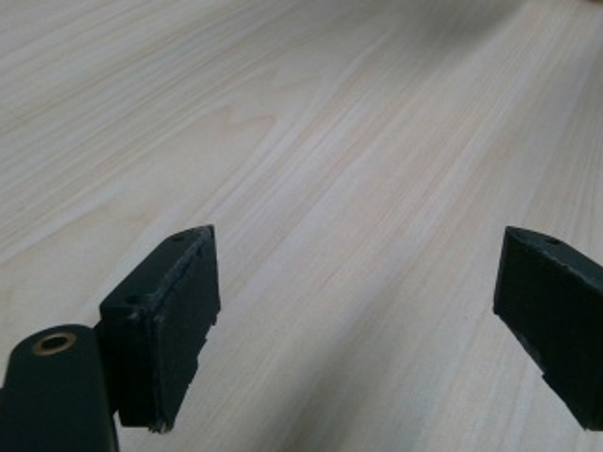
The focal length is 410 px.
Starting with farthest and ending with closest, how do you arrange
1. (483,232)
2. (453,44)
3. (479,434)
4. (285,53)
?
(453,44) → (285,53) → (483,232) → (479,434)

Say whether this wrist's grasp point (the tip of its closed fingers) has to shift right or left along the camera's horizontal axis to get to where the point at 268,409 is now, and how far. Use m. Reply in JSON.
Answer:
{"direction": "left", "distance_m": 0.026}

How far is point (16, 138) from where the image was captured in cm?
19.0

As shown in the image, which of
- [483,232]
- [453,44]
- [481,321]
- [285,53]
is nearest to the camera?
[481,321]

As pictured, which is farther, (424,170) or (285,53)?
(285,53)

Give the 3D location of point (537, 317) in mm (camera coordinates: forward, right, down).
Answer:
(83, 50, 19)

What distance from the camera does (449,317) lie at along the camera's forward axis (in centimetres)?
15.8

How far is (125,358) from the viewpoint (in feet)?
0.226

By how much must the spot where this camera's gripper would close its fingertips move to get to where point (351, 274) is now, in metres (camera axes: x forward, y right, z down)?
(0.053, 0.005, 0.012)

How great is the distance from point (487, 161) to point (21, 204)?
21.4cm

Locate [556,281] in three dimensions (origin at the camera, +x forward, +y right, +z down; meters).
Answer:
(0.078, 0.050, 0.011)

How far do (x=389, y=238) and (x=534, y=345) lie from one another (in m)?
0.094

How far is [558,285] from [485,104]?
18.3 centimetres

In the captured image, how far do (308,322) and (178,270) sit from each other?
0.082m

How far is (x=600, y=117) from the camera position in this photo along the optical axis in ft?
0.766

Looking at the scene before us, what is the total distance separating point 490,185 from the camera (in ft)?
0.647

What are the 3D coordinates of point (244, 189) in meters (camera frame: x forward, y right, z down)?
(0.184, -0.025, -0.016)

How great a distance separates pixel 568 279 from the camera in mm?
75

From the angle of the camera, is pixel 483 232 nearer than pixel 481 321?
No

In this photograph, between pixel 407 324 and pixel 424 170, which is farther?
pixel 424 170

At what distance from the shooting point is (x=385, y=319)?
0.156 meters

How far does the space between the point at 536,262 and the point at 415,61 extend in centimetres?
19.8

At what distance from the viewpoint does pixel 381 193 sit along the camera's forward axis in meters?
0.190

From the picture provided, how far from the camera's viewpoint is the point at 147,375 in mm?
69

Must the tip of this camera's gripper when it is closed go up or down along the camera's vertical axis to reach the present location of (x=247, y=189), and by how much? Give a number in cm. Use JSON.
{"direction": "up", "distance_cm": 2.4}

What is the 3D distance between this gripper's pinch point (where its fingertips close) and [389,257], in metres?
0.062
